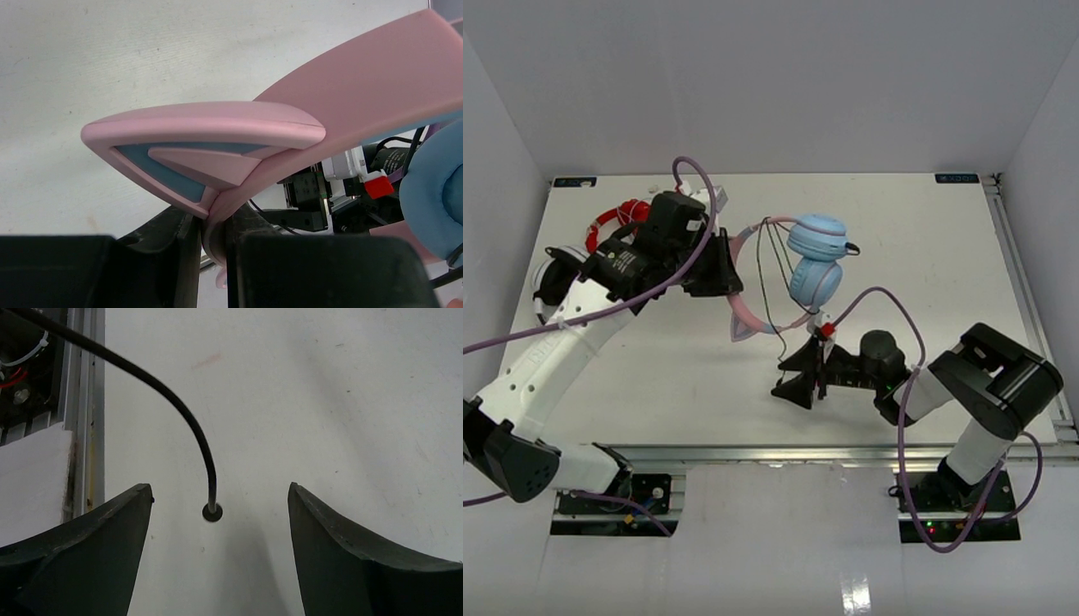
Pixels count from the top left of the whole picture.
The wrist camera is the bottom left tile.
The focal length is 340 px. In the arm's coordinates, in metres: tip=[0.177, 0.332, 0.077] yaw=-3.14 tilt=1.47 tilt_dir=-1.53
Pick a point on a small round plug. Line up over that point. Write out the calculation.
Small round plug: at (214, 516)
Going straight down, the gripper lands at: (253, 540)
Offset right in the image ≈ -0.025 m
Offset up in the image ≈ 0.018 m
Image right, in the arm's axes = (cos(yaw), sin(yaw)) = (cos(-3.14), sin(-3.14)) = (-1.000, -0.002)
Image up, in the arm's axes = (-sin(yaw), cos(yaw)) = (0.002, -1.000)
Move = offset right · image right + offset up · image up = -0.025 · (-1.000, -0.002) + 0.018 · (0.002, -1.000) = (0.025, -0.018) m
Target = tip + move = (0.177, 0.332) + (0.025, -0.018) = (0.202, 0.314) m
Length of the move = √(0.025² + (-0.018)²) = 0.031 m
Lined up before moving (within 0.02 m)? 0.031 ≥ 0.02, so no
